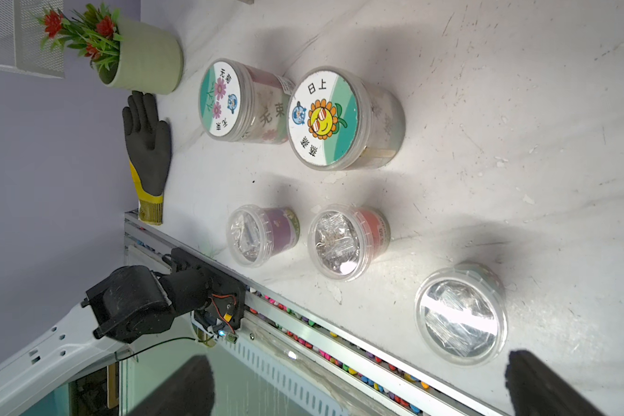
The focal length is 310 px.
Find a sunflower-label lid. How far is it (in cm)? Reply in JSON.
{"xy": [323, 119], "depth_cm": 26.9}
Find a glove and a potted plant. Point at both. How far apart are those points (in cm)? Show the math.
Glove: at (146, 132), depth ≈ 57.6 cm
Potted plant: at (134, 54), depth ≈ 46.2 cm
Difference across the image ≈ 10.5 cm
Depth difference = 57.6 − 46.2 = 11.4 cm
Total distance = √(difference across the image² + depth difference²) = √(10.5² + 11.4²) = 15.5 cm
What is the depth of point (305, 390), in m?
0.426
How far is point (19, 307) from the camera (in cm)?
59.4
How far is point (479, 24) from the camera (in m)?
0.278
